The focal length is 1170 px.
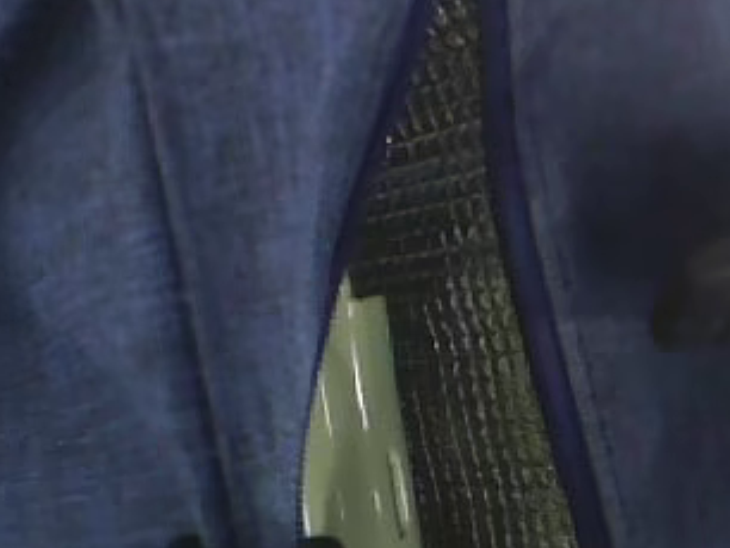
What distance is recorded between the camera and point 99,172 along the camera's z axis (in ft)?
0.35

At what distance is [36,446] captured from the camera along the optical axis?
0.12m

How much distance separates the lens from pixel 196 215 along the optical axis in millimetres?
103

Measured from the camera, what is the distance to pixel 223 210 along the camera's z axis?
0.340 feet

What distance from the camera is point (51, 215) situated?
114mm

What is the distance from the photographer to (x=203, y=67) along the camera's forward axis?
10.4 cm

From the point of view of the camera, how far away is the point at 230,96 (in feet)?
0.34

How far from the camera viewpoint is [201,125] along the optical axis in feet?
0.34
